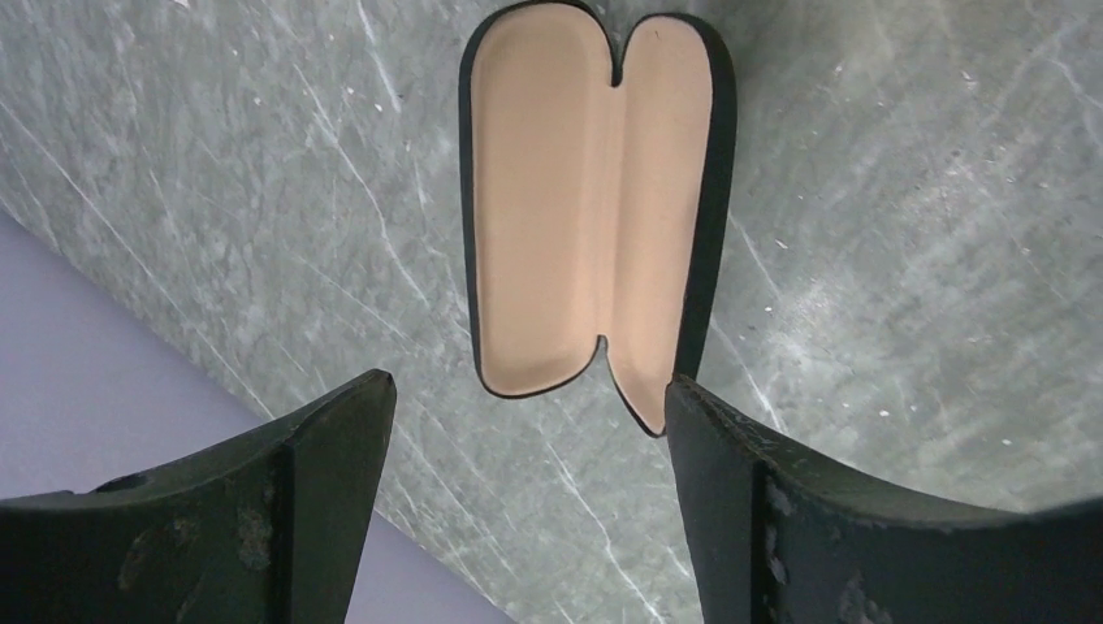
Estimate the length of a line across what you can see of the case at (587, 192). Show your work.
Actual size ≈ 14.7 cm
Endpoints: (568, 380), (605, 32)
Size in the image = √((605 - 568)² + (380 - 32)²) = 350 px
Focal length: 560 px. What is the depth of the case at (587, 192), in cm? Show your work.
Distance = focal length × actual size / size in the image = 560 × 14.7 / 350 = 23.5 cm
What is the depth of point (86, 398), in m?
0.416
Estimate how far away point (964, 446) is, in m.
0.232
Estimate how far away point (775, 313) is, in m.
0.234
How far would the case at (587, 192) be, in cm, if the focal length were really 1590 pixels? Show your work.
Distance = focal length × actual size / size in the image = 1590 × 14.7 / 350 = 66.8 cm
